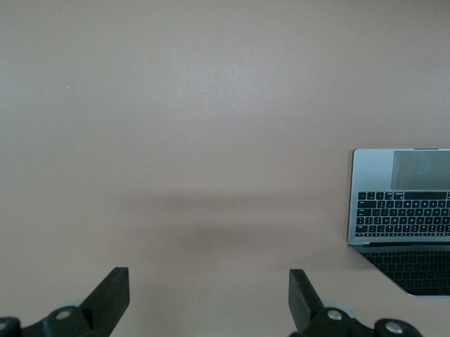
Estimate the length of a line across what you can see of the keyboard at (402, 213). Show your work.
Actual size: about 9.9 cm
Edge pixels: (402, 192), (402, 236)
Size in the image = 236 - 192 = 44 px
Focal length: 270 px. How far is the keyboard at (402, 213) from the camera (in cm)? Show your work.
Depth = focal length * actual size / size in the image = 270 * 9.9 / 44 = 60.8 cm
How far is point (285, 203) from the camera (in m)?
0.580
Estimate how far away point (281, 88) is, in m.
0.546
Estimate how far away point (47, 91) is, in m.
0.538
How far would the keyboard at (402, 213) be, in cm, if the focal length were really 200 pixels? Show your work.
Depth = focal length * actual size / size in the image = 200 * 9.9 / 44 = 45.0 cm
